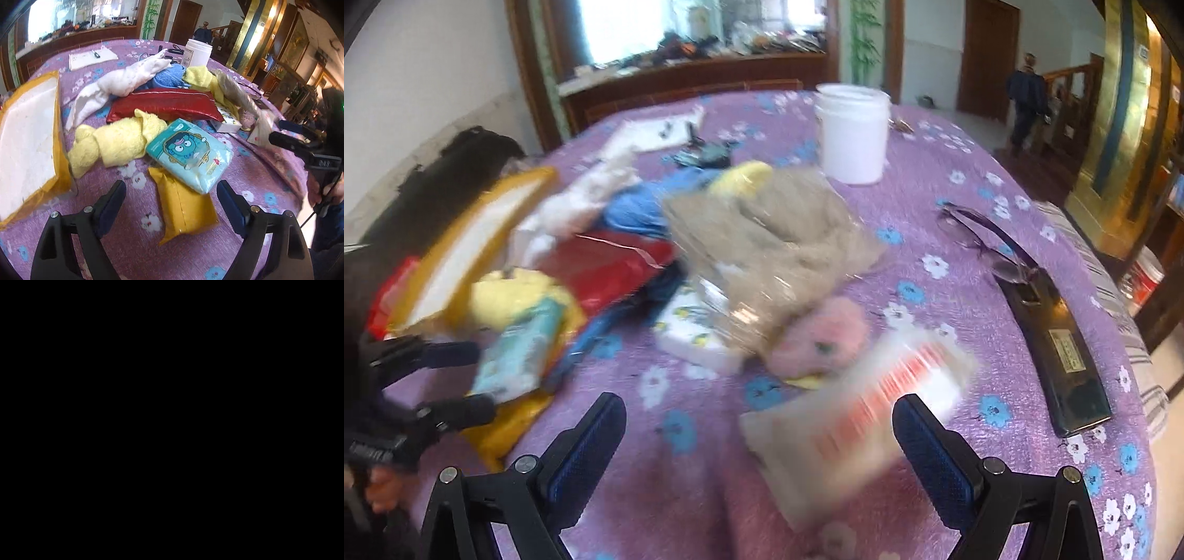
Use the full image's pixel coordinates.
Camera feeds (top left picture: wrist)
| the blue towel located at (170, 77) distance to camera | 200 mm |
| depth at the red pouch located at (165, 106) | 168 mm |
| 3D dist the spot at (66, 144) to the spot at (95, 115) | 67 mm |
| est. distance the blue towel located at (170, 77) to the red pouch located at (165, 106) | 68 mm |
